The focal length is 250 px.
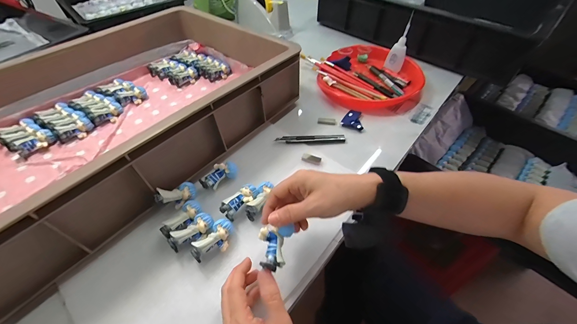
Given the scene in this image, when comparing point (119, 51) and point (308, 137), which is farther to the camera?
point (119, 51)

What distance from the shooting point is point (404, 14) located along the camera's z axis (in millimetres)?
577

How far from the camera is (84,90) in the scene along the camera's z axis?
550 mm

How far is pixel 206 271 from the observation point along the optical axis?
32.6cm

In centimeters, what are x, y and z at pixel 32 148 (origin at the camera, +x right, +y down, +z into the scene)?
(-46.7, -2.5, 45.0)

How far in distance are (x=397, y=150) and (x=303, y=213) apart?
0.958 feet

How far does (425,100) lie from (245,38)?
422 millimetres

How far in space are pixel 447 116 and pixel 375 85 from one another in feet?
1.084

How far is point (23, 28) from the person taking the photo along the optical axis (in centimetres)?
75.5

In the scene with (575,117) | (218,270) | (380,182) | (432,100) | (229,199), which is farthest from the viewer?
(575,117)

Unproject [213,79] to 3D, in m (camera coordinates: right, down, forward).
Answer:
(-0.188, -0.207, 0.615)

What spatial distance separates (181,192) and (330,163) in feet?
0.827

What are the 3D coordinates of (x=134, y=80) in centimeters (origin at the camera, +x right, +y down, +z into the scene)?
(-38.7, -20.4, 61.7)

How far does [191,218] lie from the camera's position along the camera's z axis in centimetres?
35.8

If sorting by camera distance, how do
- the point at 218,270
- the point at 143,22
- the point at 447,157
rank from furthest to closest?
the point at 447,157, the point at 143,22, the point at 218,270

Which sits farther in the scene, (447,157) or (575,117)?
(575,117)

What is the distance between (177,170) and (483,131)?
35.27 inches

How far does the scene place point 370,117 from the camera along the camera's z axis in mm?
524

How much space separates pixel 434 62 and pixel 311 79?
0.321m

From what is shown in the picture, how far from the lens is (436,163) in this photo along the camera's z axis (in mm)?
699

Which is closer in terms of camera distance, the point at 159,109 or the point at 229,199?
the point at 229,199

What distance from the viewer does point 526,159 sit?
2.490ft

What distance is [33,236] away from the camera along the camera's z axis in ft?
0.875
